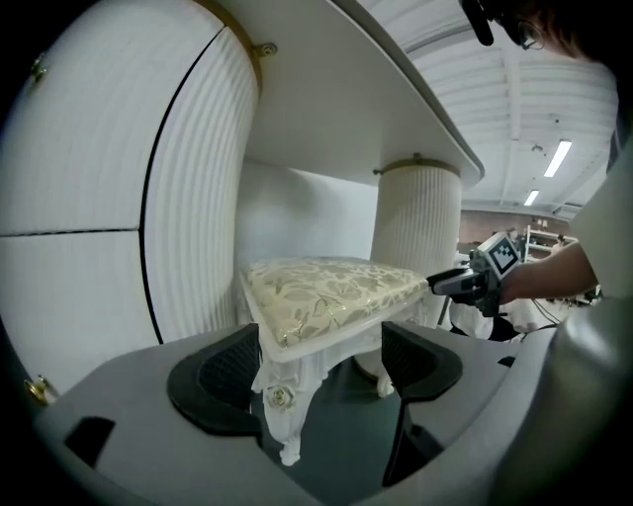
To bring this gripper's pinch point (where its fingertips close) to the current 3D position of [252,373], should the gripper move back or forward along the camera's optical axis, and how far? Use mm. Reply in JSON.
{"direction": "back", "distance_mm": 43}

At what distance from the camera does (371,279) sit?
0.22 m

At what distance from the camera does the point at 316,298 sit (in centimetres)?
16.1

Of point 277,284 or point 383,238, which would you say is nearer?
point 277,284

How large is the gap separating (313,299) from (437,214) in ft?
1.25

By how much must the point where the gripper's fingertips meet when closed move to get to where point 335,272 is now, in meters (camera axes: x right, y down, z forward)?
(0.018, -0.023, 0.124)

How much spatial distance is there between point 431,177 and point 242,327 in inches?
18.78

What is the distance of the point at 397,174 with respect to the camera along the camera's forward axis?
377 millimetres

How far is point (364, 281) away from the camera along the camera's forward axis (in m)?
0.21

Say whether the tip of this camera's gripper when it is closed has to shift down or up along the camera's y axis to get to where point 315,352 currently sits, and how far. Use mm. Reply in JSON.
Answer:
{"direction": "down", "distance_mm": 46}

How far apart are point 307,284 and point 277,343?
0.08 metres

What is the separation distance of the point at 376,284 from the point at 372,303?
43 millimetres

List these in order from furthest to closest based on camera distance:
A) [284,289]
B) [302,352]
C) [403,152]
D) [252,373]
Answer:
1. [403,152]
2. [284,289]
3. [302,352]
4. [252,373]

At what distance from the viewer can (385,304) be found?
18.6 centimetres

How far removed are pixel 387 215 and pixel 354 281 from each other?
0.30 metres

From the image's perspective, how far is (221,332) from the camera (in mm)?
65

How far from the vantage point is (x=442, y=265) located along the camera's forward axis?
0.33 m

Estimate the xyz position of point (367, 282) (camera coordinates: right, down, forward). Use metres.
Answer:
(0.070, 0.043, 0.211)

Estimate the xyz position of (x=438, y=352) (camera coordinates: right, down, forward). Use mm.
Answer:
(46, 38, 42)

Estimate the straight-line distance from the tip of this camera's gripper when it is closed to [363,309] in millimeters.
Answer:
72

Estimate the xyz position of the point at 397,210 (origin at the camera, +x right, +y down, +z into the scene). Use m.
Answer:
(0.220, -0.122, 0.388)

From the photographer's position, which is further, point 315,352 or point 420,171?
point 420,171

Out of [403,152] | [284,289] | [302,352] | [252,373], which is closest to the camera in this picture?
[252,373]

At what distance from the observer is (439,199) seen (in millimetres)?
311

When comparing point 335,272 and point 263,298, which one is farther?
point 335,272

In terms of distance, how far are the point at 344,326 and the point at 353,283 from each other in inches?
2.60

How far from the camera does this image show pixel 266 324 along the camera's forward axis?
13.9 cm
